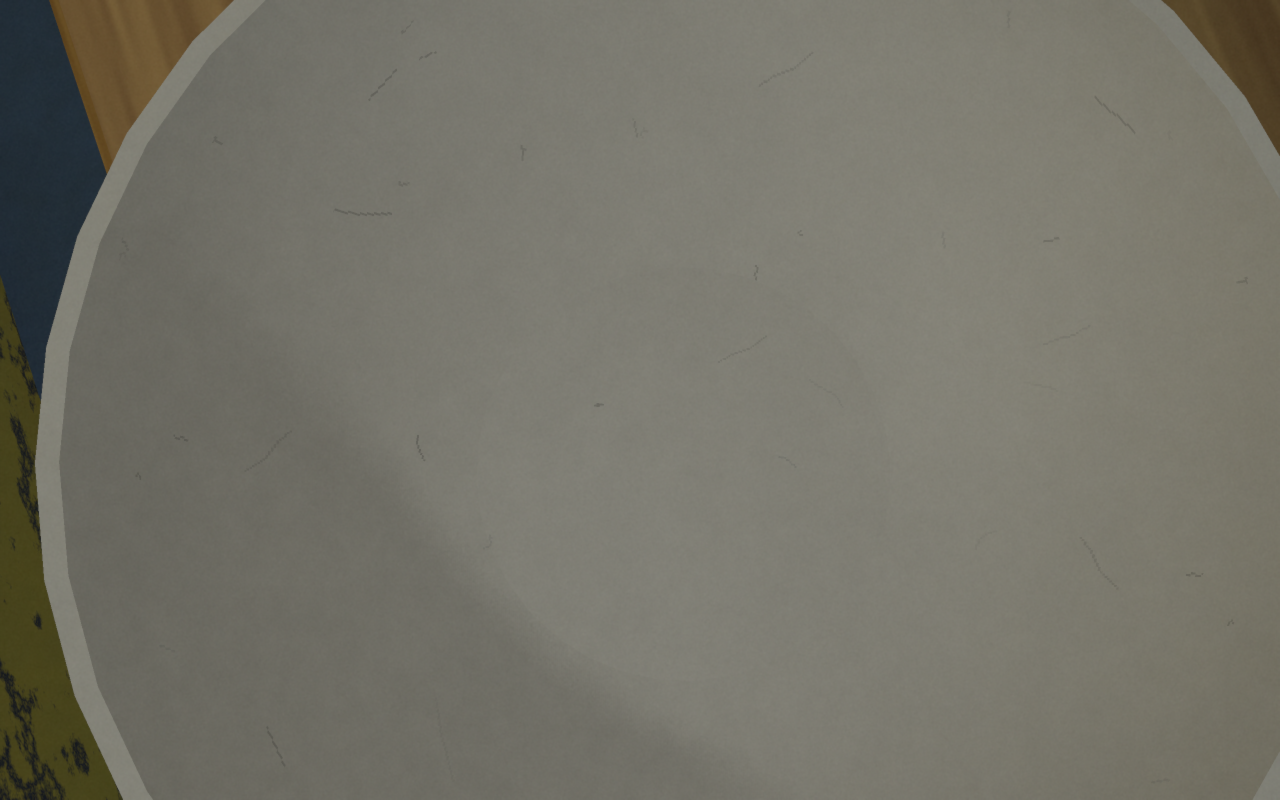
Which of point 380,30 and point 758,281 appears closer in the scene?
point 380,30

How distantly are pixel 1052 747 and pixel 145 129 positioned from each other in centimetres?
15.4

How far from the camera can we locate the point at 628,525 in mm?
240

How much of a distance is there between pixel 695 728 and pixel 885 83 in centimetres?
10.6

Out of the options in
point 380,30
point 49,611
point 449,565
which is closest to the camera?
point 380,30

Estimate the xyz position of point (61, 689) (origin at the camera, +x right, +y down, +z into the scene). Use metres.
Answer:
(-0.366, 0.183, 0.929)

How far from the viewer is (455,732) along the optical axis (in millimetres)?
227

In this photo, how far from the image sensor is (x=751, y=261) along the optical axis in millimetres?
245

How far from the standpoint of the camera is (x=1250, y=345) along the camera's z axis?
0.672ft

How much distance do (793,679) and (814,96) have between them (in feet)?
0.31

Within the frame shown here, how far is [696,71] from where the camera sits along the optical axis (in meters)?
0.23

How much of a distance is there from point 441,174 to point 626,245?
0.03 m

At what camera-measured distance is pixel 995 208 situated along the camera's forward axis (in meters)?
0.23

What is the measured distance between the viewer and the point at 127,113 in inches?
9.86

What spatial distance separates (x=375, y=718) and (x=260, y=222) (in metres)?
0.08

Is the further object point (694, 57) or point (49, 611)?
point (49, 611)

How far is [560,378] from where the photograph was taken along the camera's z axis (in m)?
0.24

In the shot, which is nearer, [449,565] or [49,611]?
[449,565]

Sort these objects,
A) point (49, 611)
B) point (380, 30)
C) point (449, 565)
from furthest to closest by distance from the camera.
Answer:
point (49, 611) → point (449, 565) → point (380, 30)

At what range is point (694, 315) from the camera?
24.5 cm

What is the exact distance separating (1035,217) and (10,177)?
1037 millimetres

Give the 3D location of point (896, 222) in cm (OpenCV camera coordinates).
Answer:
(4.2, -2.9, 24.0)

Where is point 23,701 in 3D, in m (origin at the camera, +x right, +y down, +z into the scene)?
(-0.363, 0.177, 0.865)
